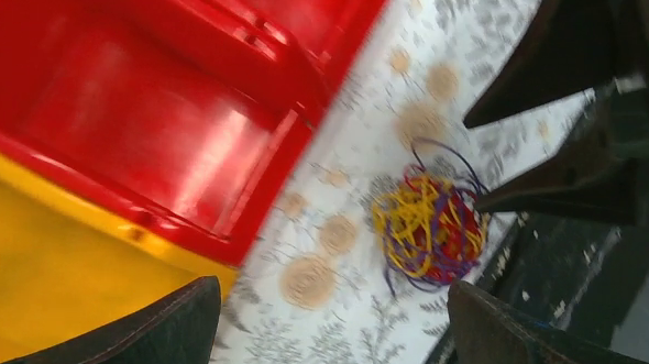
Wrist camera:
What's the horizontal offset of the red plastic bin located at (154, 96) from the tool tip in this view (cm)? 12.5 cm to the left
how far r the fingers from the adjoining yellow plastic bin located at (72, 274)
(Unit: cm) 22.0 cm
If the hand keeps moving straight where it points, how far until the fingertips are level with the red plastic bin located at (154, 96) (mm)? 179 mm
